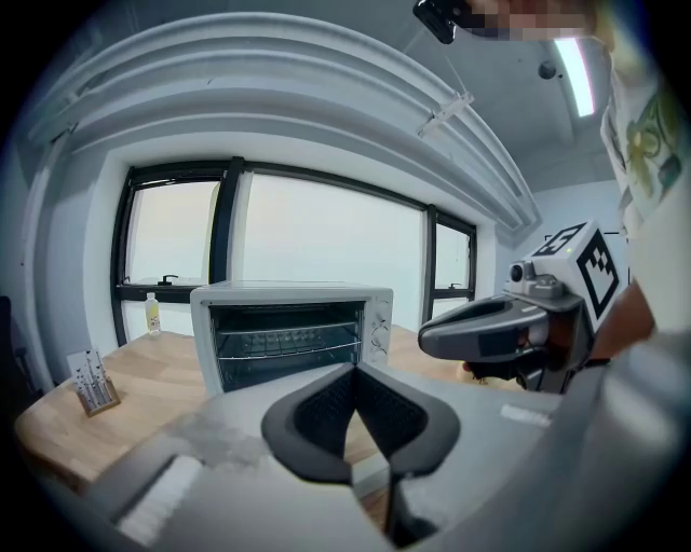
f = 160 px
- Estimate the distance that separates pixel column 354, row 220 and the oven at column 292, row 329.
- 109.0 cm
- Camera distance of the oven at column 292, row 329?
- 31.8 cm
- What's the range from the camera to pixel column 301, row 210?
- 108.7 cm
